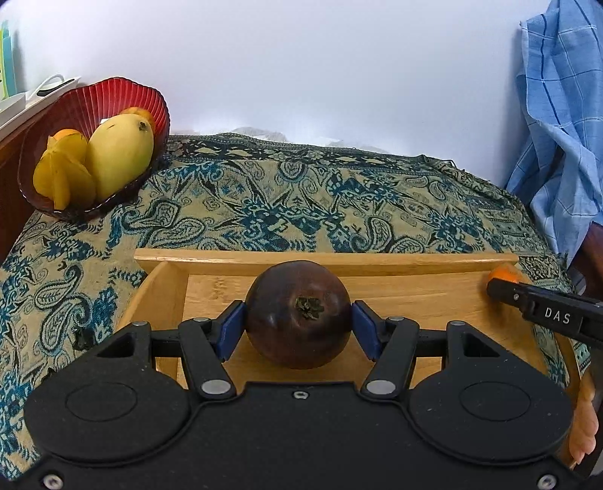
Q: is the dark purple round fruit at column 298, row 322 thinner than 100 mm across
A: Yes.
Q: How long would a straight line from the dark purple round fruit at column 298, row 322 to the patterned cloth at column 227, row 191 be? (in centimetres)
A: Approx. 21.0 cm.
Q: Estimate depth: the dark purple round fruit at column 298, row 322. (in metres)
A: Approx. 0.126 m.
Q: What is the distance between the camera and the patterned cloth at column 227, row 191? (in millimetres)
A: Approx. 298 mm.
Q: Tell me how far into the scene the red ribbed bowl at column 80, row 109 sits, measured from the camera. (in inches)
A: Approx. 11.2 in.
